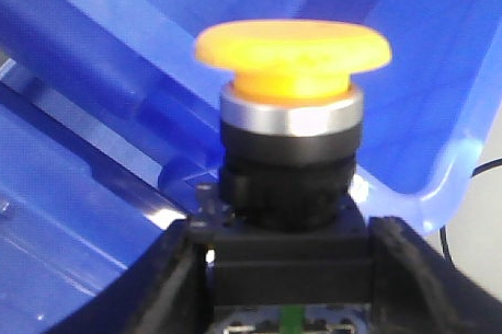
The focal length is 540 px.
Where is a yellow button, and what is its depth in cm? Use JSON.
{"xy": [284, 60], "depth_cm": 9.1}
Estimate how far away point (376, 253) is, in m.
0.105
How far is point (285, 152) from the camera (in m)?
0.098
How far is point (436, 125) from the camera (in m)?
0.215
